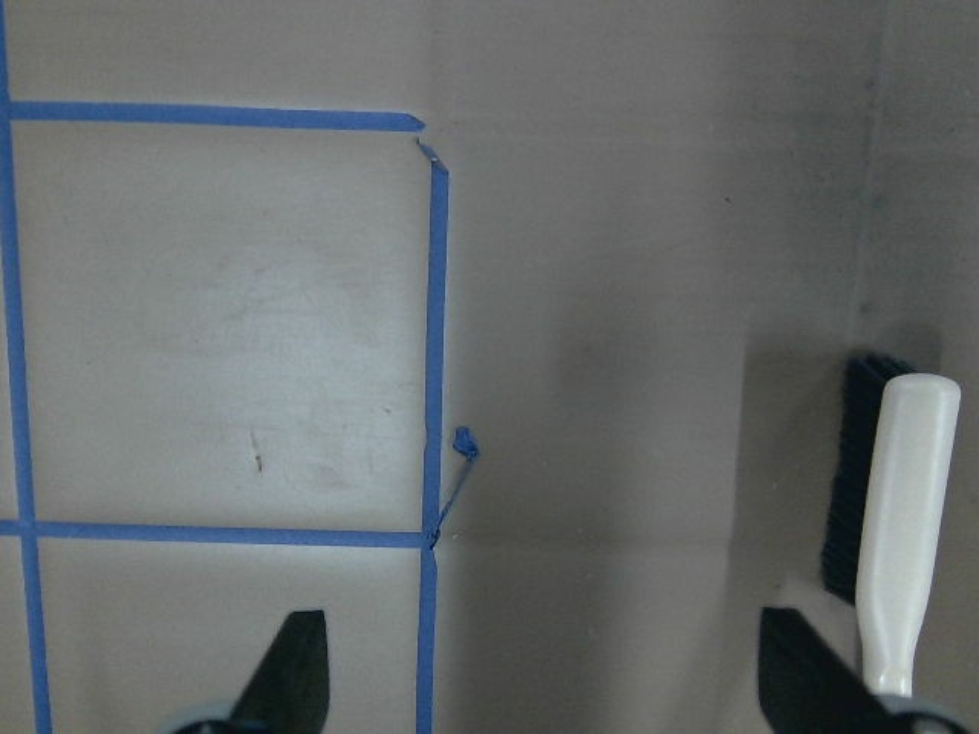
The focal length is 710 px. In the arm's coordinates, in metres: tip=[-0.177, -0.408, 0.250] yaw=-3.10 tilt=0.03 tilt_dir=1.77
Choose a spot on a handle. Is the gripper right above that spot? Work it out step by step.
Handle: pixel (920, 409)
Where the gripper would land: (512, 408)
Error right in the image ≈ 0.206 m
Error up in the image ≈ 0.008 m
Image right, in the arm's axes = (cos(yaw), sin(yaw)) = (cos(-3.10), sin(-3.10)) = (-0.999, -0.042)
Image up, in the arm's axes = (-sin(yaw), cos(yaw)) = (0.042, -0.999)
Move = error right * image right + error up * image up = 0.206 * (-0.999, -0.042) + 0.008 * (0.042, -0.999) = (-0.205, -0.017) m
Goal = tip + move = (-0.177, -0.408) + (-0.205, -0.017) = (-0.382, -0.425) m
Length of the move = sqrt((-0.205)^2 + (-0.017)^2) = 0.206 m
Lined up (within 0.02 m)? 0.206 >= 0.02, so no
